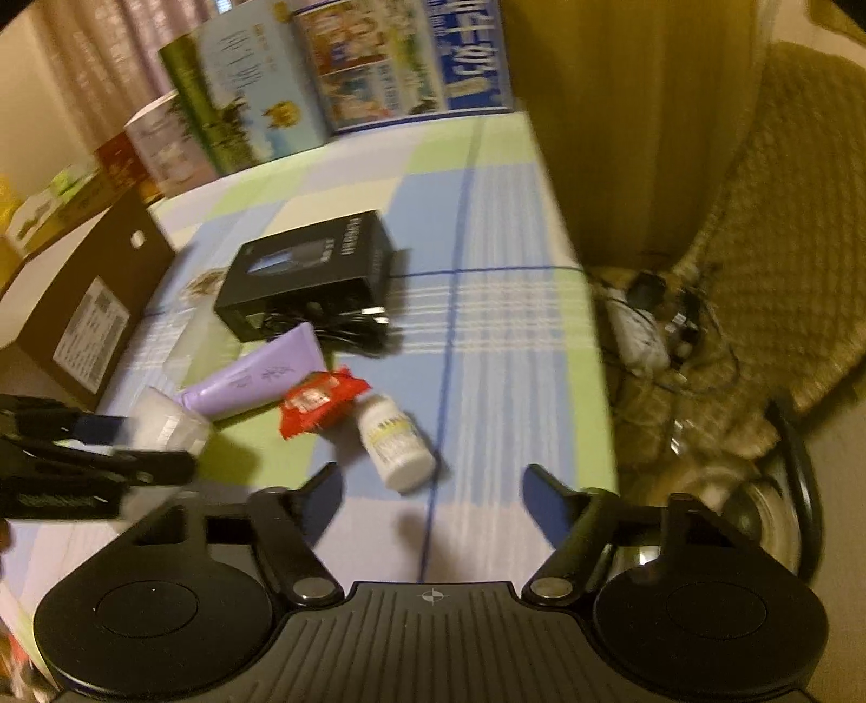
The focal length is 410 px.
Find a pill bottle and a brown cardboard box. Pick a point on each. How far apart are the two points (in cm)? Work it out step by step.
Pill bottle: at (398, 441), depth: about 18.9 cm
Brown cardboard box: at (87, 313), depth: about 28.6 cm
Offset across the image: about 33.3 cm
Depth offset = 28.6 - 18.9 = 9.7 cm
Straight-line distance = sqrt(offset across the image^2 + depth offset^2) = sqrt(33.3^2 + 9.7^2) = 34.7 cm
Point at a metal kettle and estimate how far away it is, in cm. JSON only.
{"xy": [758, 519], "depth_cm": 22.5}
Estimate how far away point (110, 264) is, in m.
0.315
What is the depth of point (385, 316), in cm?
25.3
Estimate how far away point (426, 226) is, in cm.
33.8
